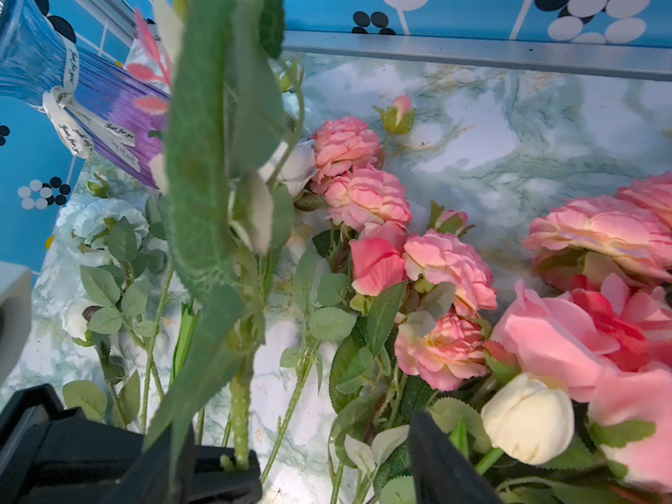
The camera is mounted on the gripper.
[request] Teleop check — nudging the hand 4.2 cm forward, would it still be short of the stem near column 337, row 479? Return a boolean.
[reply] True
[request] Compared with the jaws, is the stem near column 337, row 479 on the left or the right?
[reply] Right
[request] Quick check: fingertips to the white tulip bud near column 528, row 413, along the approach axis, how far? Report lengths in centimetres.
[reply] Roughly 5.1 cm
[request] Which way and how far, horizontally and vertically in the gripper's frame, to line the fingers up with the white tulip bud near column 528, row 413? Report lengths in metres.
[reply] Right: 0.118 m, down: 0.059 m
